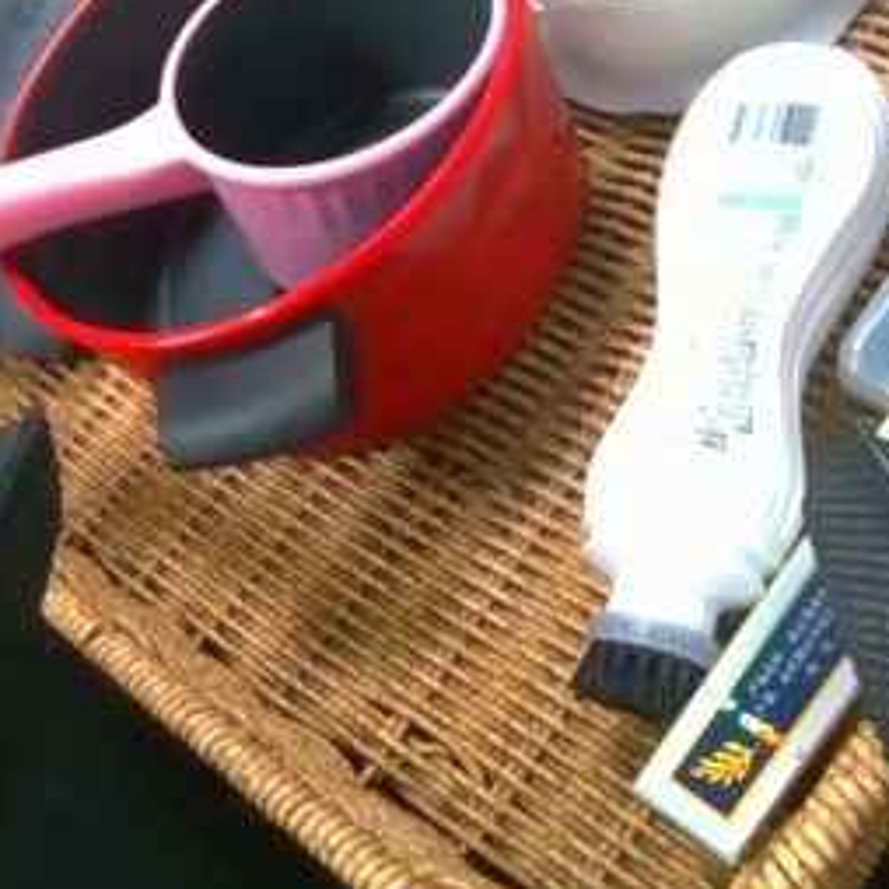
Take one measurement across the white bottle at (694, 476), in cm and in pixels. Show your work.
True span: about 14.5 cm
Edges: (627, 710), (818, 47)
Span in pixels = sqrt((818 - 627)^2 + (710 - 47)^2) = 690 px
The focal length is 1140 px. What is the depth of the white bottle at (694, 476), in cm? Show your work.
Distance from the camera = focal length * true span / span in pixels = 1140 * 14.5 / 690 = 24.0 cm
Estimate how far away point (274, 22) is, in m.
0.304
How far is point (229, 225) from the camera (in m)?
0.315
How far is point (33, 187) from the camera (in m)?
0.270
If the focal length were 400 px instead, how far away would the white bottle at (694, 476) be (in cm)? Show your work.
Distance from the camera = focal length * true span / span in pixels = 400 * 14.5 / 690 = 8.4 cm
